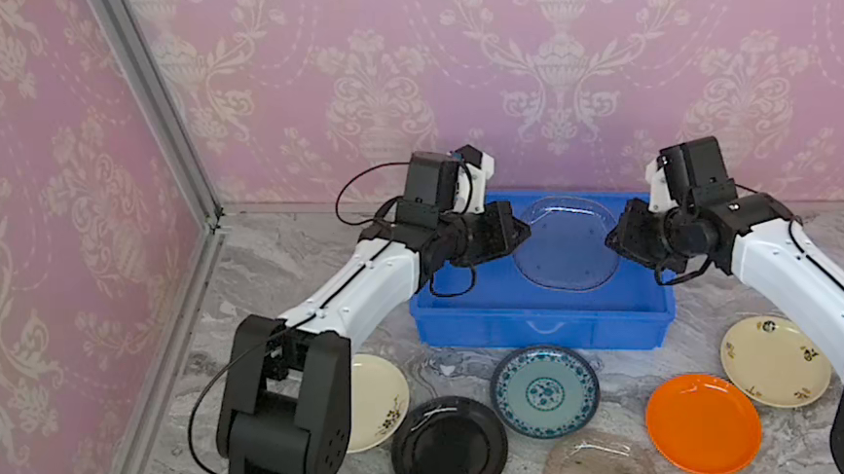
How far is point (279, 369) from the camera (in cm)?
62.0
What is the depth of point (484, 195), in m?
0.912
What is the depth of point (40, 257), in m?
0.848
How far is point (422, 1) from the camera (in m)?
0.983
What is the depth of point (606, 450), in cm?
94.6
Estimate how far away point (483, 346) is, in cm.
105.2
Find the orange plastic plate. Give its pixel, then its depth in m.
(703, 424), 0.961 m
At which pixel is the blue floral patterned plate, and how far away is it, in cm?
(549, 392), 100.6 cm
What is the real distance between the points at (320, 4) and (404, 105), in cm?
19.5
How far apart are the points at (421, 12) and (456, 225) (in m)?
0.335
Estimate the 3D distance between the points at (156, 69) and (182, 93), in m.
0.056
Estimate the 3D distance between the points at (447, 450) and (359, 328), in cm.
60.0
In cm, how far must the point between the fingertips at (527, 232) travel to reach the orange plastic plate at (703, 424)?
34.9
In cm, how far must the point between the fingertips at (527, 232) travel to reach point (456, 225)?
15.3
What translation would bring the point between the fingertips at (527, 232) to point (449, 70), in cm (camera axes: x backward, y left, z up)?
-7.3, 11.4, 24.2
